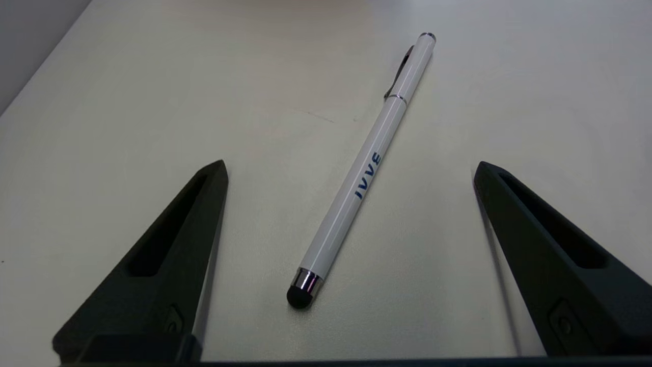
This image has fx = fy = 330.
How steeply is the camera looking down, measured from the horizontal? 60 degrees
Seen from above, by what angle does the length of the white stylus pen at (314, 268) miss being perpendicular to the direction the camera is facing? 65 degrees
